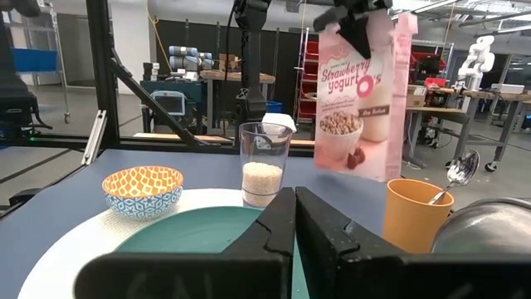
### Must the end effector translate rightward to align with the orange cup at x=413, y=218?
yes

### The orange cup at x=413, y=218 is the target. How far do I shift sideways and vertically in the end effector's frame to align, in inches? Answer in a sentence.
The alignment correction needed for the orange cup at x=413, y=218 in gripper coordinates is 7 inches right and 6 inches down.

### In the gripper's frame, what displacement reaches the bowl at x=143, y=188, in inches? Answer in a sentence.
The hand-frame displacement from the fingertips to the bowl at x=143, y=188 is 9 inches left, 7 inches down and 12 inches forward.

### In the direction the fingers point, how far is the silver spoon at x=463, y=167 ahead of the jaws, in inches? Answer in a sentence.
To be level with the silver spoon at x=463, y=167, the gripper must still advance 9 inches.

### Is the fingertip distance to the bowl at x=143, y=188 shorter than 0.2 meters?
no

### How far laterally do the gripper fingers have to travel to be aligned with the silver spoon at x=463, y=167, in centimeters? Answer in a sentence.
The lateral move that lines the hand up with the silver spoon at x=463, y=167 is 24 centimeters right.

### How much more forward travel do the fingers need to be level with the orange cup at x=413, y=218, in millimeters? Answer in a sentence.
The axial distance from the jaws to the orange cup at x=413, y=218 is 184 millimeters.

